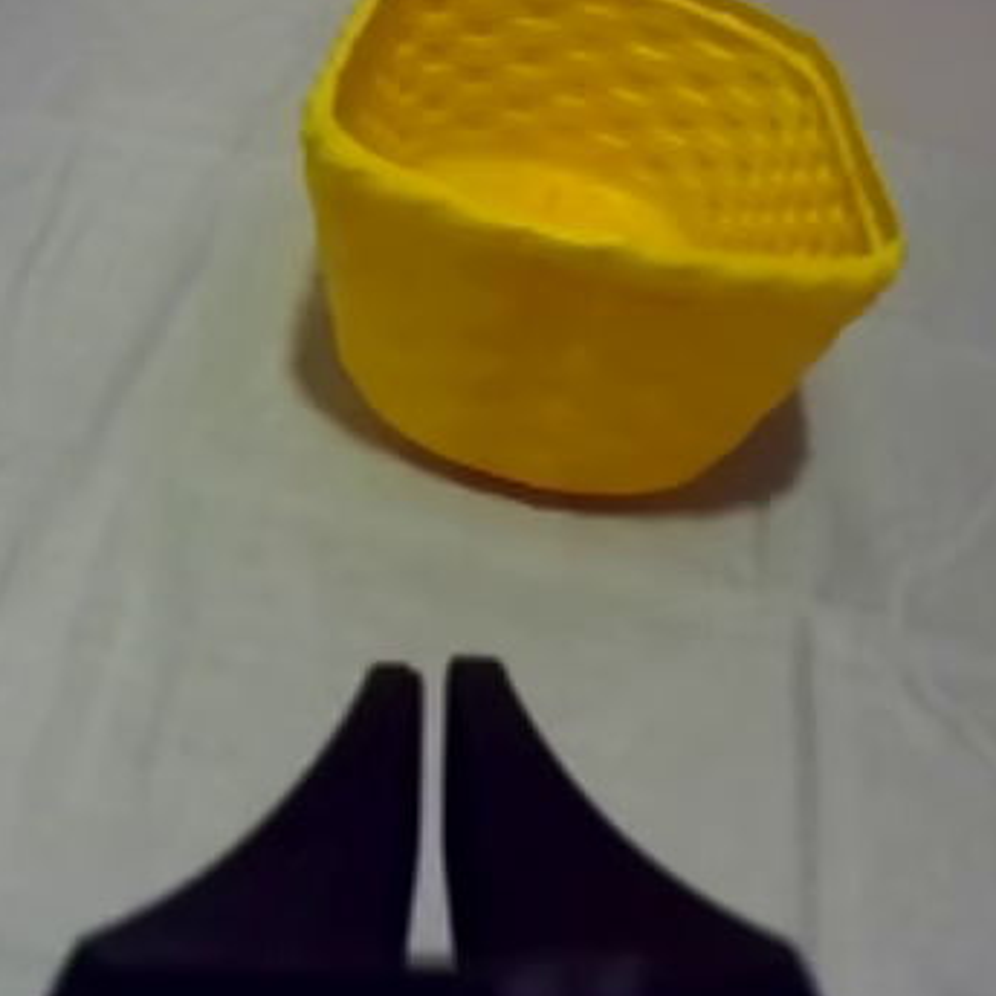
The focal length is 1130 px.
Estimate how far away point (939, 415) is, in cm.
43.6
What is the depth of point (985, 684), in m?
0.34
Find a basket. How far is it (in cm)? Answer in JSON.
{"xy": [612, 241], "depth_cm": 27.3}
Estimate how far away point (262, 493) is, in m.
0.34
